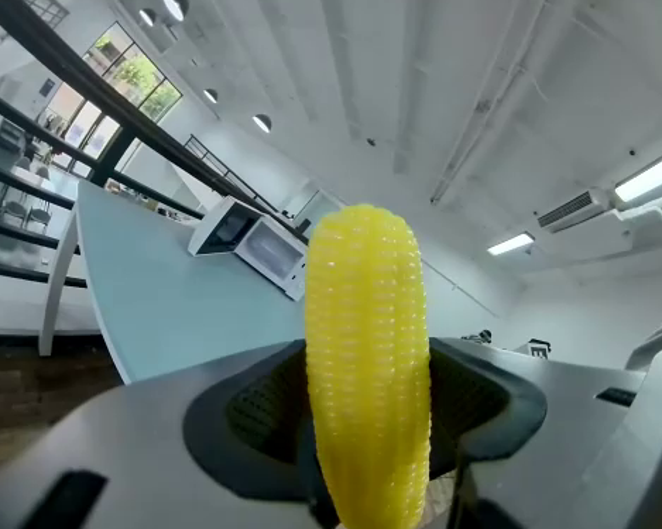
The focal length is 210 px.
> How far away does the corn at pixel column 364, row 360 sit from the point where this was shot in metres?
0.08 meters
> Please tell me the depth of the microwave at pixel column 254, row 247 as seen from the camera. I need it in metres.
1.10 meters
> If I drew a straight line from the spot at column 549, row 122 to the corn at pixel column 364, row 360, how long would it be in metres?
2.80 meters
